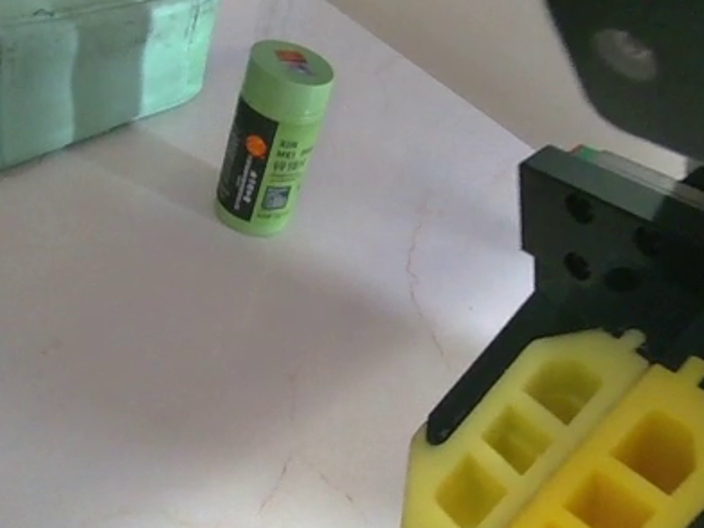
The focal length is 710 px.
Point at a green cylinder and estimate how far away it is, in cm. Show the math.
Location: (285, 98)
Endpoints: (249, 233), (297, 45)
Size in pixels = √((297 − 249)² + (233 − 45)²) = 194 px
True size ≈ 11.4 cm
Distance from the camera = focal length × true size / size in pixels = 710 × 11.4 / 194 = 41.7 cm
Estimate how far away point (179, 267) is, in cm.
41.4
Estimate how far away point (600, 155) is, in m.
0.144
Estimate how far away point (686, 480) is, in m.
0.102
